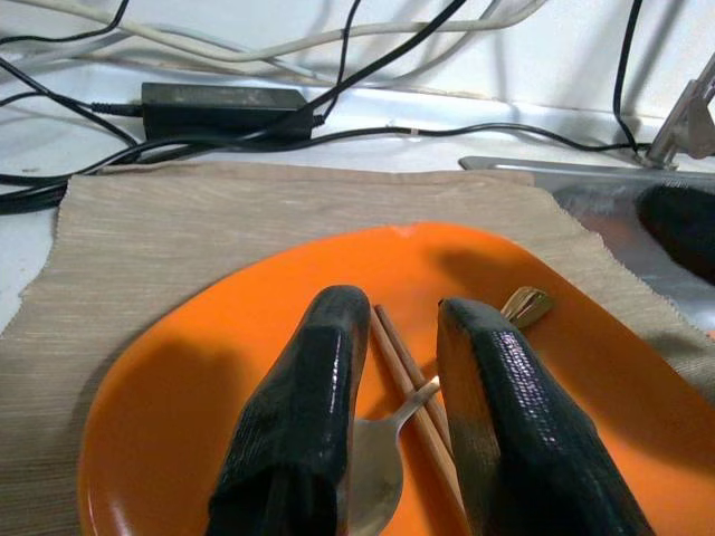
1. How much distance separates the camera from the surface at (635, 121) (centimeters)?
52.9 cm.
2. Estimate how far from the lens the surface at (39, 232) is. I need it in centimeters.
23.6 cm.
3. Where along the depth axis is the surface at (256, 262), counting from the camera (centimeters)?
22.4 cm.
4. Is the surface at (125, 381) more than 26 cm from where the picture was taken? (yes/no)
No.
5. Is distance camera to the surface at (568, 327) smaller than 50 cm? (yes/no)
Yes.
